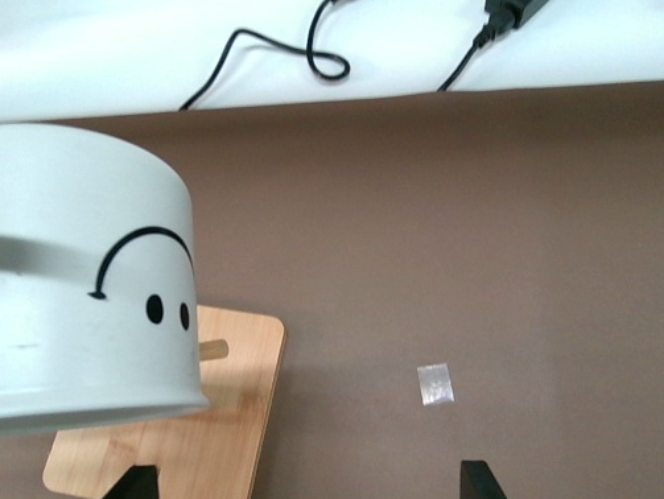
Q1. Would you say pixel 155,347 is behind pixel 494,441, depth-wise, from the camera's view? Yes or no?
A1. No

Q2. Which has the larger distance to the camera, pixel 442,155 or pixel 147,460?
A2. Pixel 442,155 is the more distant one.

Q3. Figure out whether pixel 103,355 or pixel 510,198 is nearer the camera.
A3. Should be pixel 103,355.

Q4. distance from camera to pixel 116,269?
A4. I'd say 5.9 inches.

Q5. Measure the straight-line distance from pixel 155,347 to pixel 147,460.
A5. Around 11.0 inches, point to point.

